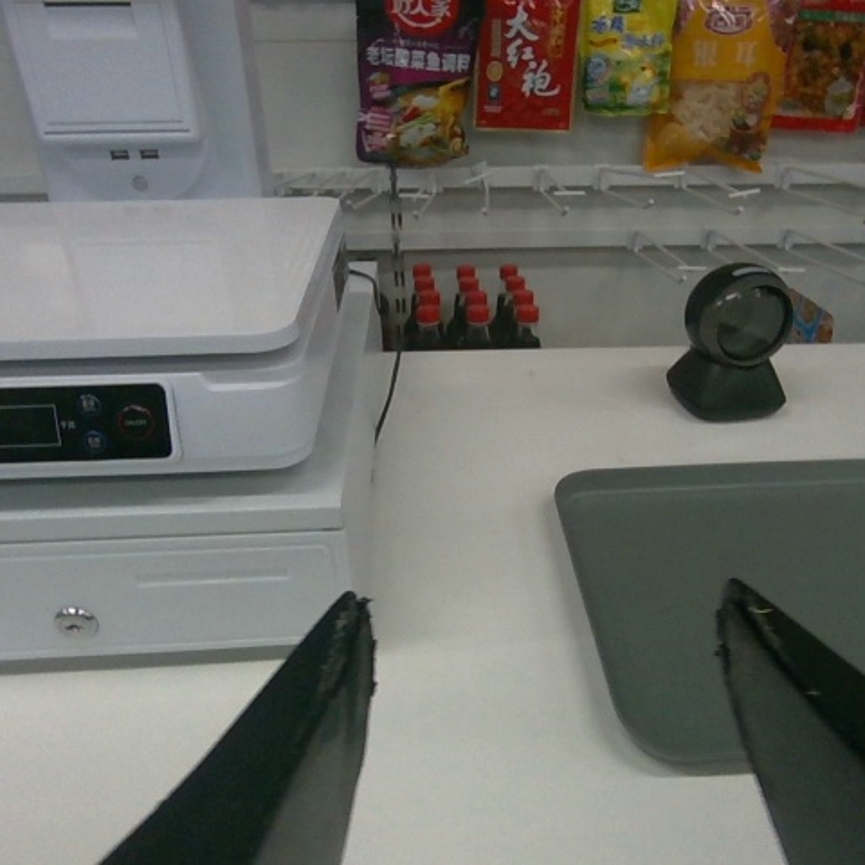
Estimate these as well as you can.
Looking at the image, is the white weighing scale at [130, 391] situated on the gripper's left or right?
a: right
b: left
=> b: left
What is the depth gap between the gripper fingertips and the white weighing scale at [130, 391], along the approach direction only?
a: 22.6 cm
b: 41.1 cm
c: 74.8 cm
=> a: 22.6 cm
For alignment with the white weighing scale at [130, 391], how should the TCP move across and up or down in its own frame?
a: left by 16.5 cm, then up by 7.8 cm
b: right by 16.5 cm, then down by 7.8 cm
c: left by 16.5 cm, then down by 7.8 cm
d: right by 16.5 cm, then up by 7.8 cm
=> c: left by 16.5 cm, then down by 7.8 cm
